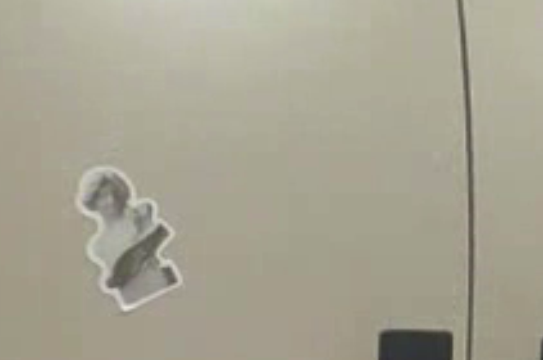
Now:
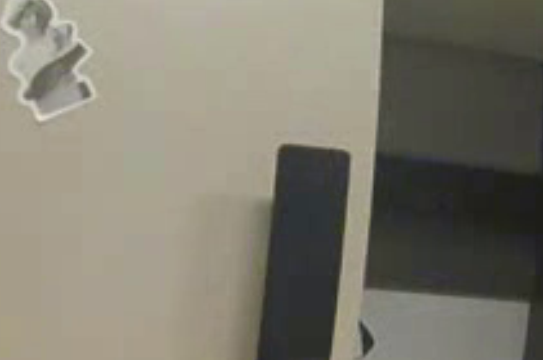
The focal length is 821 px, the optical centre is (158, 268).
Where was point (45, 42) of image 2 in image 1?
[124, 224]
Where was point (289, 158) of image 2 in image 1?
[391, 343]
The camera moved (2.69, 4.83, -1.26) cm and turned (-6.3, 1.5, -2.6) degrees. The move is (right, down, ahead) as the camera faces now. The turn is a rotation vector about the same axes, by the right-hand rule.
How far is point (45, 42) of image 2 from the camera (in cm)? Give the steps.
In image 1: (124, 224)
Lens distortion: too large to triangulate
Estimated depth ≈ 32.9 cm
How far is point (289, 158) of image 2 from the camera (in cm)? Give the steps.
In image 1: (391, 343)
Lens distortion: too large to triangulate
Estimated depth ≈ 30.8 cm
